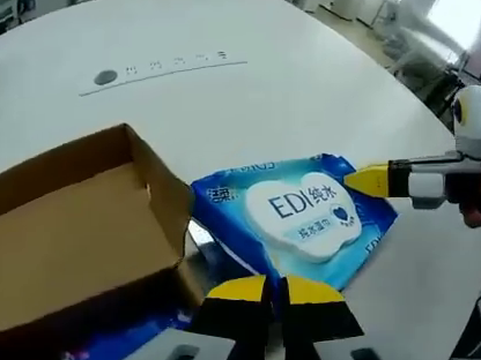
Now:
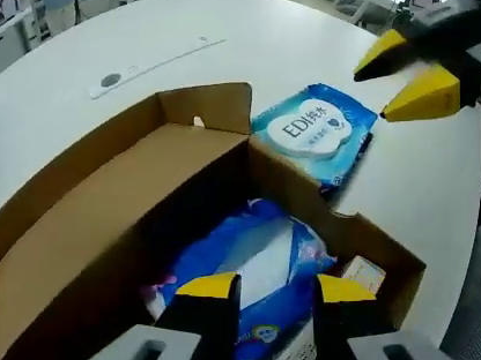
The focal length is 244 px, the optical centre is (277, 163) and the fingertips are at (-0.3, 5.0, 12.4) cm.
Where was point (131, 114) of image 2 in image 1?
[89, 144]
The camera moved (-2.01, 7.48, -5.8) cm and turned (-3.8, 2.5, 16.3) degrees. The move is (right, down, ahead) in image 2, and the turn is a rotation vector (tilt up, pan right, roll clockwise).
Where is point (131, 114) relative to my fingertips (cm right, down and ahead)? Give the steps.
Same point in image 1: (89, 144)
Lens distortion: too large to triangulate
Depth by eye ≈ 23.3 cm
Right of the camera ≈ -16.3 cm
Down from the camera ≈ -5.4 cm
From the fingertips = (right, down, depth) - fingertips = (-16.3, -5.4, 23.3) - (-0.3, 5.0, 12.4) = (-16.0, -10.4, 10.9) cm
Would closing now pinch that exact spot? no
